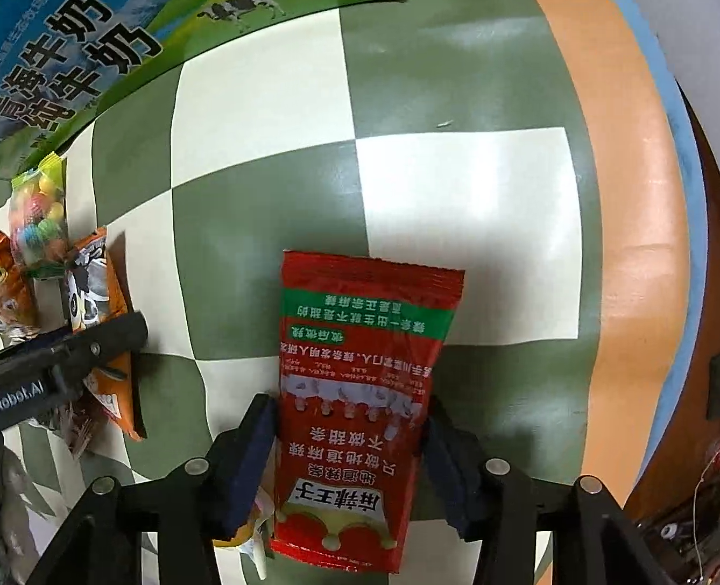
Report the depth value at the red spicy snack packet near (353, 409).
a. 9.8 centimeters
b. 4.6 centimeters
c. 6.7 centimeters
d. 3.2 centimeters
a
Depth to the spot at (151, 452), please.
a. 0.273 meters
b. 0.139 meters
b
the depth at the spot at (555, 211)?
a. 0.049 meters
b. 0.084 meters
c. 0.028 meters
b
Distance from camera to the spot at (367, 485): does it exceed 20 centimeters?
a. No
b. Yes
a
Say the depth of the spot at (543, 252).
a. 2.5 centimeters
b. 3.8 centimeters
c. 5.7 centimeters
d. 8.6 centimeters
d
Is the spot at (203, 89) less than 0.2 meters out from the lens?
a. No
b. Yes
b
